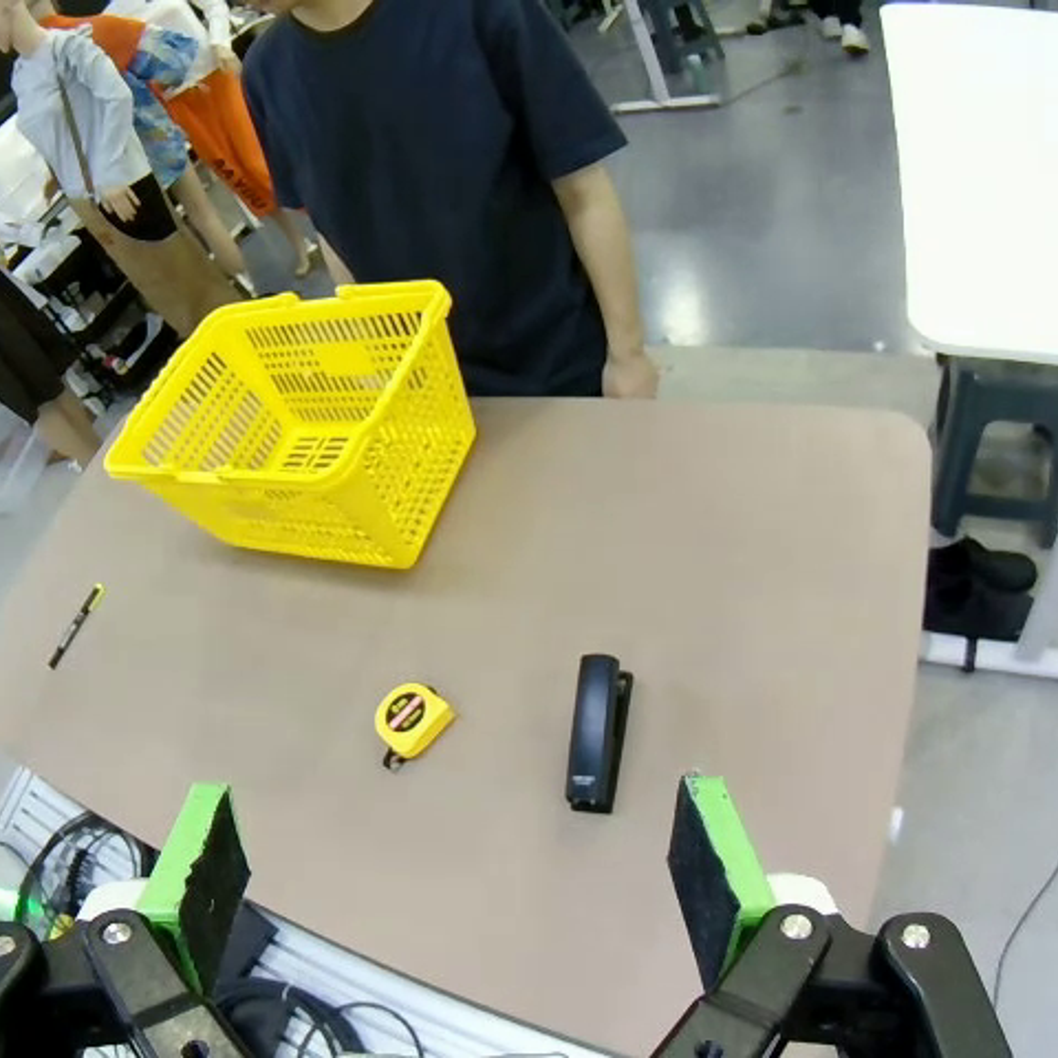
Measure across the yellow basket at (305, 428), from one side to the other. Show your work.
Actual size ~ 26.9 cm
Edges: (277, 548), (308, 304)
Size in the image = sqrt((308 - 277)**2 + (548 - 304)**2) = 246 px
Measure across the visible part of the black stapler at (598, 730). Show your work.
Actual size ~ 11.6 cm
Edges: (588, 809), (608, 656)
Size in the image = sqrt((608 - 588)**2 + (809 - 656)**2) = 154 px
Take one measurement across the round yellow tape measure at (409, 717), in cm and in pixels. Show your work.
Actual size ~ 6.0 cm
Edges: (386, 743), (434, 692)
Size in the image = sqrt((434 - 386)**2 + (743 - 692)**2) = 70 px
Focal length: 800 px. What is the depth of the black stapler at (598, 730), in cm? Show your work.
Depth = focal length * actual size / size in the image = 800 * 11.6 / 154 = 60.3 cm
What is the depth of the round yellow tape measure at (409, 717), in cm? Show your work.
Depth = focal length * actual size / size in the image = 800 * 6.0 / 70 = 68.6 cm
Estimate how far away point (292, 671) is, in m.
0.788
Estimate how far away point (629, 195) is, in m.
2.712
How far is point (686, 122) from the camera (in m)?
2.911
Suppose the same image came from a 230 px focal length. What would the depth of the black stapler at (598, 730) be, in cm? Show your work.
Depth = focal length * actual size / size in the image = 230 * 11.6 / 154 = 17.3 cm
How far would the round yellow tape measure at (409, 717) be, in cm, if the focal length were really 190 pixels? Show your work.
Depth = focal length * actual size / size in the image = 190 * 6.0 / 70 = 16.3 cm
